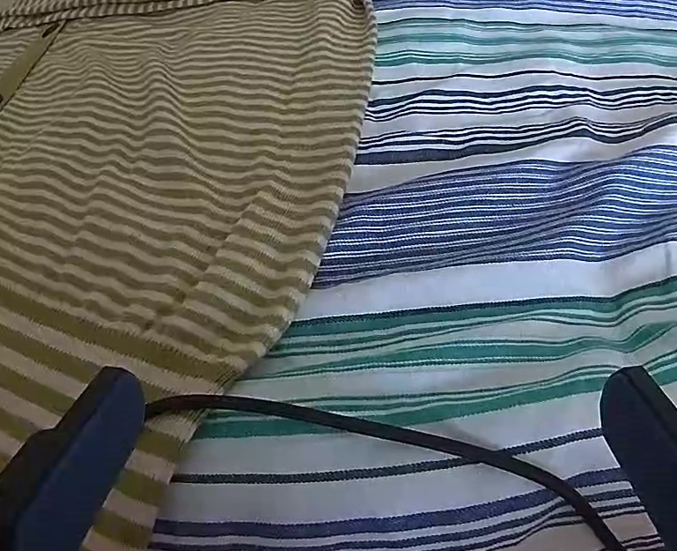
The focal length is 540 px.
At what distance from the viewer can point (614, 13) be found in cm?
29.3

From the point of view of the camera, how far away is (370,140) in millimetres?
234

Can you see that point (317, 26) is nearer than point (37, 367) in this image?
No

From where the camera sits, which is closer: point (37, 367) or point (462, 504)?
point (462, 504)

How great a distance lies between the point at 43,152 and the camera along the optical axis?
235 millimetres

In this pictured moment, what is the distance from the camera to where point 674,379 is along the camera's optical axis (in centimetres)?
14.7

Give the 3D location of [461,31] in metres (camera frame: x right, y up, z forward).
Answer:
(0.071, 0.140, 0.285)

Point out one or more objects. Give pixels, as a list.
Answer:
- black cable [457,450]

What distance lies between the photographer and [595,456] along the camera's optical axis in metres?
0.140

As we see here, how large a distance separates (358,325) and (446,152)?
95 millimetres

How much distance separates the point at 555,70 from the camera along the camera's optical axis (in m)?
0.259

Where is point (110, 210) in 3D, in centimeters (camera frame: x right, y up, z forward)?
(-9.5, 2.5, 21.0)

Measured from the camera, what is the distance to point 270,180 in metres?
0.216

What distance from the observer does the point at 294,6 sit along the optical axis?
1.021ft

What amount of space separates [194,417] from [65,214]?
114mm

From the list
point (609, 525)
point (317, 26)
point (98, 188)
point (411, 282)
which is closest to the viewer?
point (609, 525)

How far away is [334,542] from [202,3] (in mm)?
335

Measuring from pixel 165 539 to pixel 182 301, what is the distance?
0.258 ft
